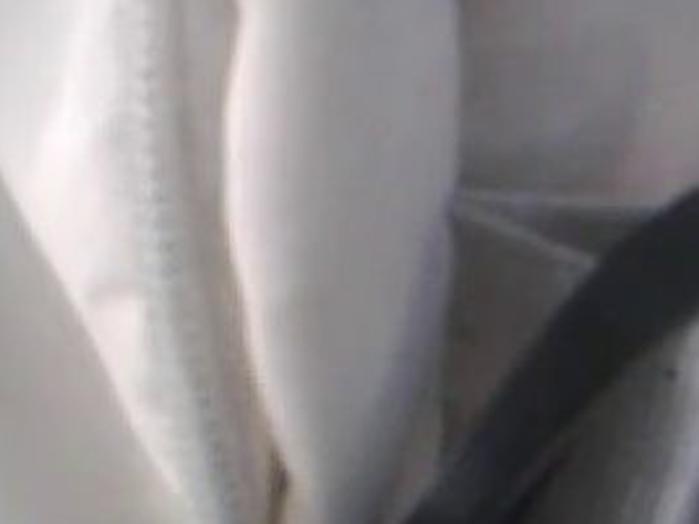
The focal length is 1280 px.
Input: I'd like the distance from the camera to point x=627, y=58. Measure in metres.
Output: around 0.135m
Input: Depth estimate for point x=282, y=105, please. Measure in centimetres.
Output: around 12.0cm
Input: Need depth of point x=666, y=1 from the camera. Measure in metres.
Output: around 0.135m
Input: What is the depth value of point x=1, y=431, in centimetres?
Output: around 14.9cm
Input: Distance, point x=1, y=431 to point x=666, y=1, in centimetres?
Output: around 8.8cm
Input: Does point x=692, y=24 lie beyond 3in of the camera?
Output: yes
